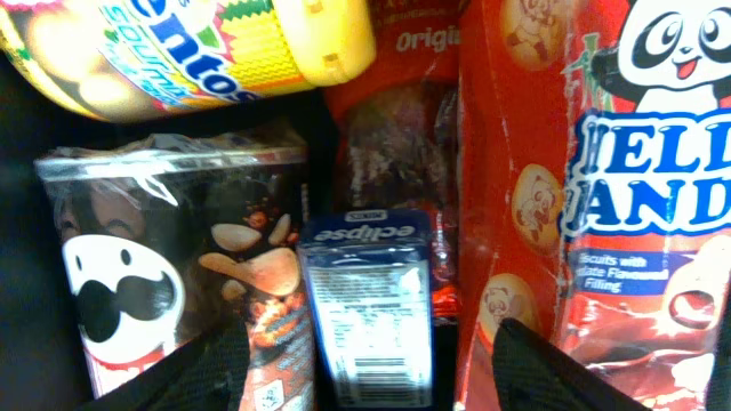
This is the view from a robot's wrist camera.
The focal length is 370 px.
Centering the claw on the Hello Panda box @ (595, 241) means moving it 51 mm to the right and 29 mm up.
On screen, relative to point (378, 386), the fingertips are higher.
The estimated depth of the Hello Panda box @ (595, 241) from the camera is 82 mm.
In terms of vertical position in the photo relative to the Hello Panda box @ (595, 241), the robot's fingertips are further down.
